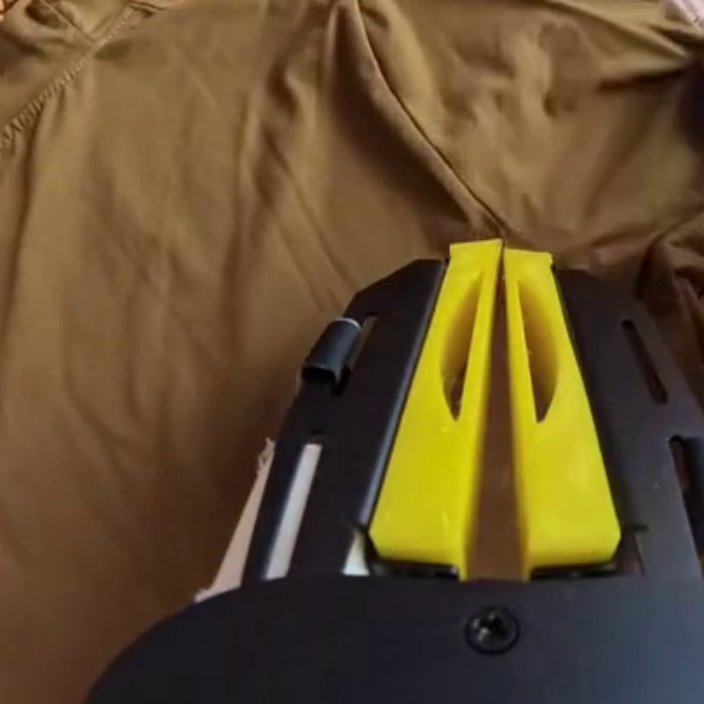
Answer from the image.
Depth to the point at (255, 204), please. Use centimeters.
17.7
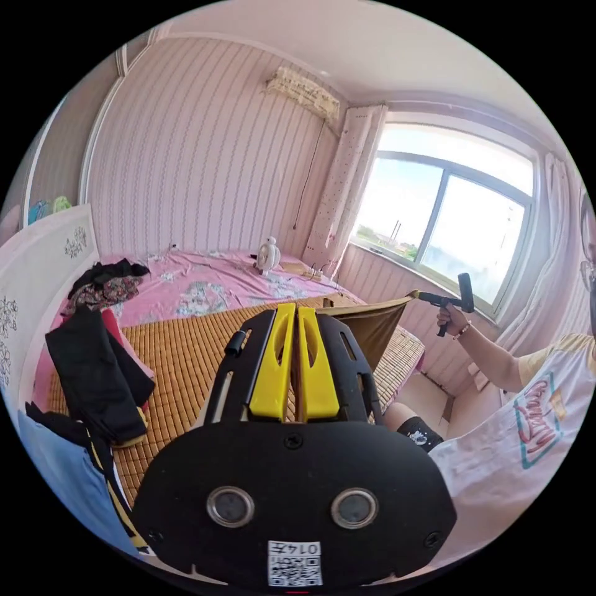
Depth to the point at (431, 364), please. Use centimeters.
153.0
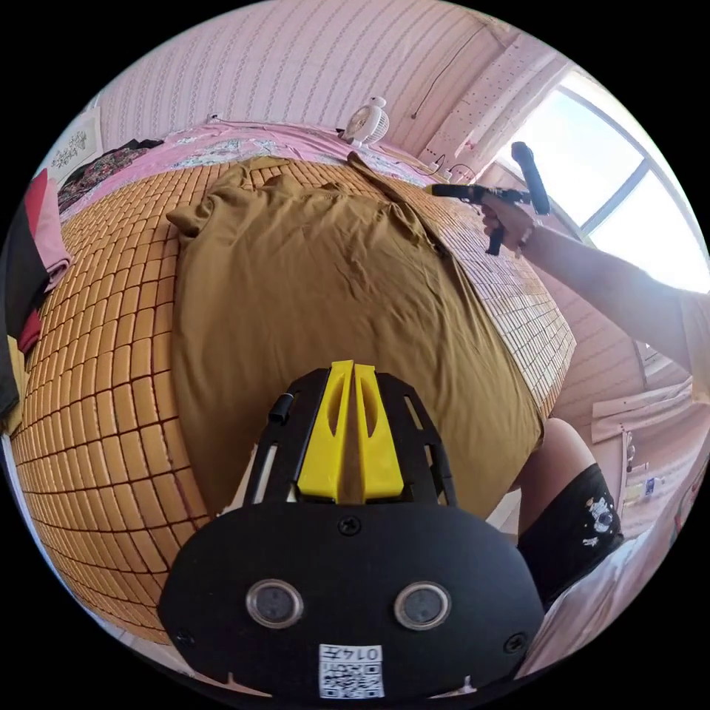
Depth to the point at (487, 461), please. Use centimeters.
20.9
